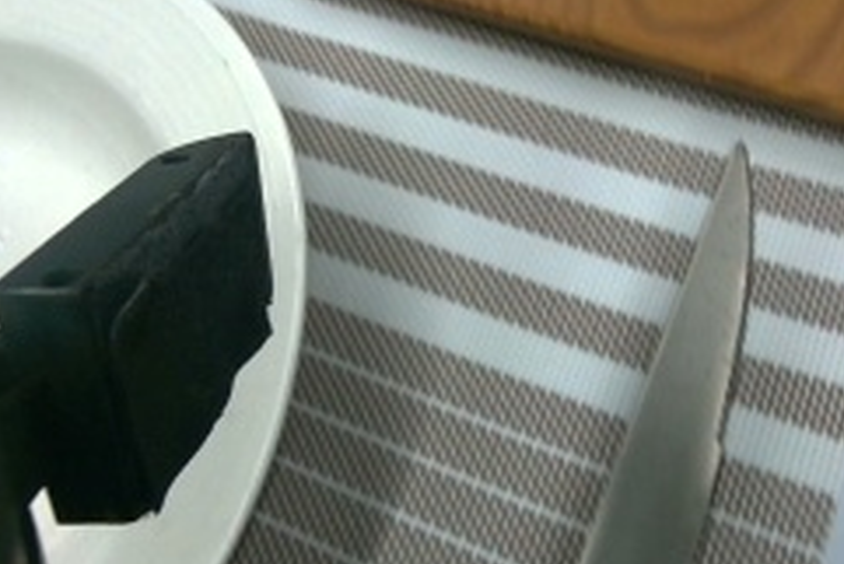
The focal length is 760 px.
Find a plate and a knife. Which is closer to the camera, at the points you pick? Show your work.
Plate: at (1, 57), depth ≈ 19.6 cm
Knife: at (656, 495), depth ≈ 16.0 cm
Comparison: 16.0 < 19.6
Answer: knife
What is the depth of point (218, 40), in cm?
17.4
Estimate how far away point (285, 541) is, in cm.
16.9
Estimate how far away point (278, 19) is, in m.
0.218
